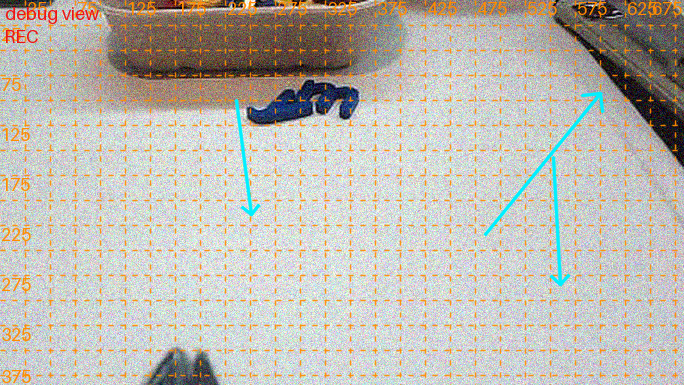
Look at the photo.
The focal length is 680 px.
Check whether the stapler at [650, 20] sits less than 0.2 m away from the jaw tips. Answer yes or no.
No.
